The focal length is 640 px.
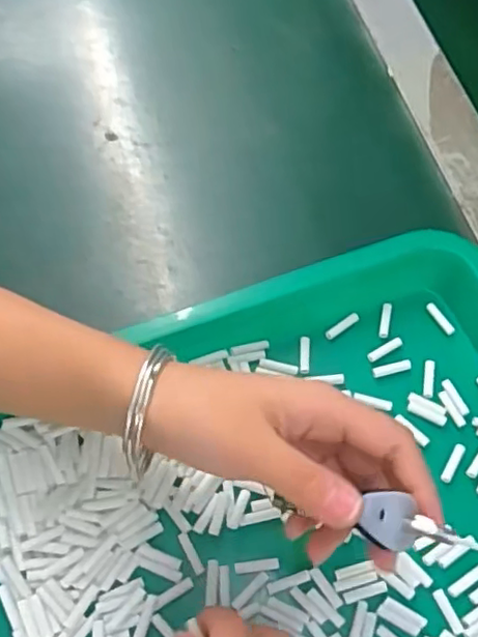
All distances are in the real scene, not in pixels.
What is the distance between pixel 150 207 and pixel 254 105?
127mm

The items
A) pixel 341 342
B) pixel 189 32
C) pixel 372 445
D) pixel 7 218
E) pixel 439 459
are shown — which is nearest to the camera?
pixel 372 445

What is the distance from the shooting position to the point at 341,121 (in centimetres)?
49.2

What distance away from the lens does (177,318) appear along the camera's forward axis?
360 millimetres

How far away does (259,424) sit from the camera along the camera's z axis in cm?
24.4

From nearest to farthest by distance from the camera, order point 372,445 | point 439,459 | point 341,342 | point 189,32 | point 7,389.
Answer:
point 372,445 < point 7,389 < point 439,459 < point 341,342 < point 189,32

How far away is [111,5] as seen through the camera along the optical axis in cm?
54.2

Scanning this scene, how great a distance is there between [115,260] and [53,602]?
20.6cm

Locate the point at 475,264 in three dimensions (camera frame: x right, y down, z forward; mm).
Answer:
(140, -31, 376)

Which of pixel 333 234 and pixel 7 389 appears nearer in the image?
pixel 7 389

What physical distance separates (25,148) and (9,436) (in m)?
0.216

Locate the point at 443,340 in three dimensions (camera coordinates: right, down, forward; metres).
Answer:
(0.123, 0.014, 0.378)

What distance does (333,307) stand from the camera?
376 mm

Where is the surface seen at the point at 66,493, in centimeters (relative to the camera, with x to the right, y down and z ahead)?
(-8.8, 9.1, 32.8)

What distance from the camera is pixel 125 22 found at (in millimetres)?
535

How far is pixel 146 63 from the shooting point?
20.12 inches

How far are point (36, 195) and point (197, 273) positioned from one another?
4.74 inches

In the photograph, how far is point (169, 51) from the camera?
0.515 m

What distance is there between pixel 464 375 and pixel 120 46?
0.356m

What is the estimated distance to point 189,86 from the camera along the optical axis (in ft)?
1.634

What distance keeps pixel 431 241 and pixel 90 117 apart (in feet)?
0.821

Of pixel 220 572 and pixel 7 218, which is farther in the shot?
pixel 7 218
